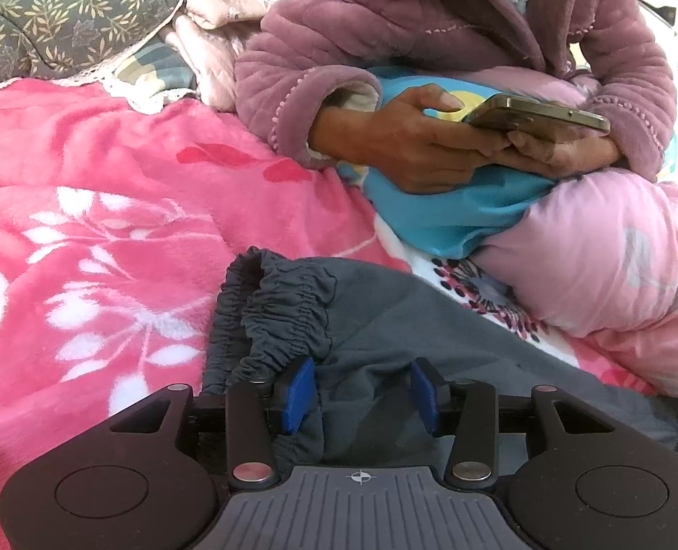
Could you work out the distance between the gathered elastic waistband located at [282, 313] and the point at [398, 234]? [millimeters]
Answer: 173
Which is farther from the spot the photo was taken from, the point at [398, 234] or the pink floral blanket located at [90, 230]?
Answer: point at [398, 234]
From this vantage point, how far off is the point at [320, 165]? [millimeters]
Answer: 328
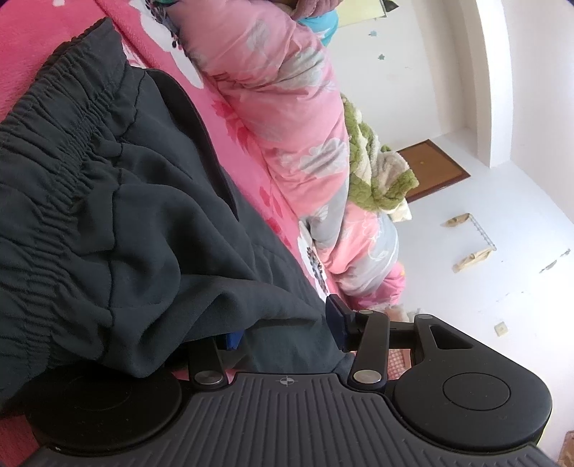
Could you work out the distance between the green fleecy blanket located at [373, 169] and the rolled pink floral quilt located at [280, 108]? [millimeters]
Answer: 316
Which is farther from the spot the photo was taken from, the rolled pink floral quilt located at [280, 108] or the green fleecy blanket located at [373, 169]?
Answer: green fleecy blanket
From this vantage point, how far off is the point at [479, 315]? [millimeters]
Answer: 1406
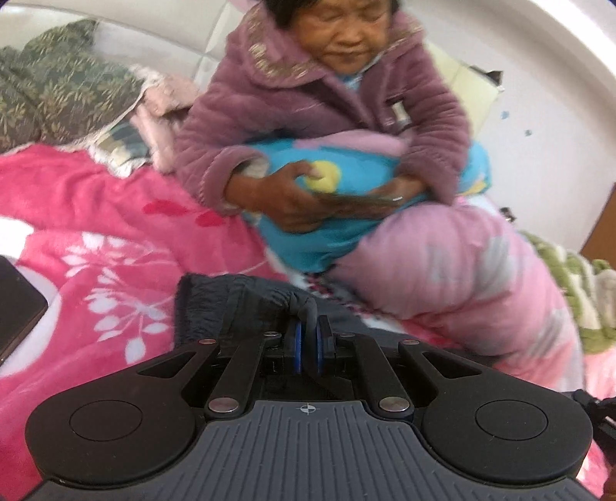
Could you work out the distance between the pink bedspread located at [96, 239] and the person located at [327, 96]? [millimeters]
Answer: 363
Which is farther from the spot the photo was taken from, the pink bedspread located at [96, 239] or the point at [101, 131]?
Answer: point at [101, 131]
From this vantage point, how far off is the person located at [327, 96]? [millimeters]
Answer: 392
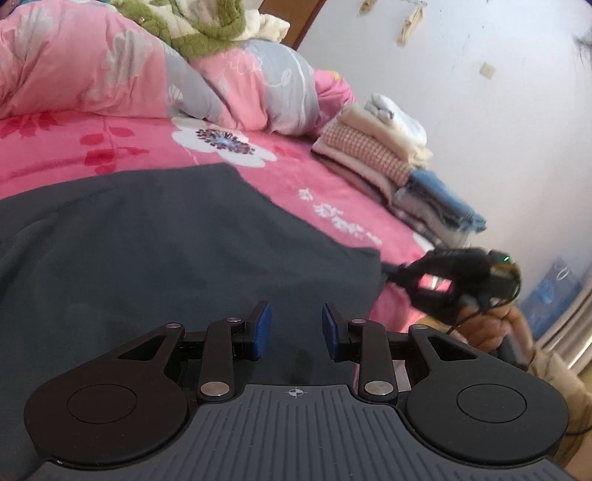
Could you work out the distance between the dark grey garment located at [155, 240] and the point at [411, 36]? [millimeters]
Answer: 1931
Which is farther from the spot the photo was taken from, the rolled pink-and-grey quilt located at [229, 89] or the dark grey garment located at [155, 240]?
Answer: rolled pink-and-grey quilt
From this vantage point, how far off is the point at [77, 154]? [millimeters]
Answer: 257
